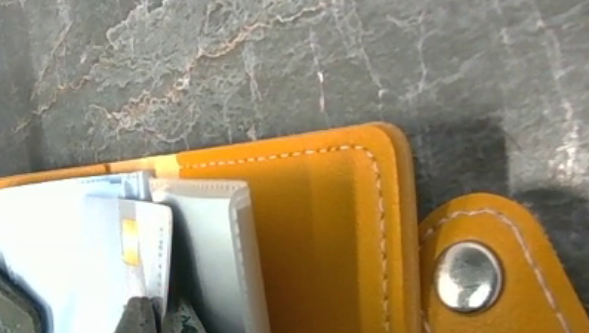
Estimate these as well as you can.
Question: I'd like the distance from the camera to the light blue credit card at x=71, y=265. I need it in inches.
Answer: ~6.6 inches

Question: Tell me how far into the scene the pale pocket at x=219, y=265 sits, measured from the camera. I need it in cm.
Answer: ~11.7 centimeters

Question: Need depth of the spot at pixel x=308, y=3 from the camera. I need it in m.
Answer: ~0.122 meters

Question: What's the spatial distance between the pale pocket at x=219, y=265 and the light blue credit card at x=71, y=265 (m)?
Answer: ~0.070 meters

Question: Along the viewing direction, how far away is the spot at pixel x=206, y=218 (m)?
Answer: ~0.118 meters

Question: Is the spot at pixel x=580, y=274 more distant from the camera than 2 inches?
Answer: yes

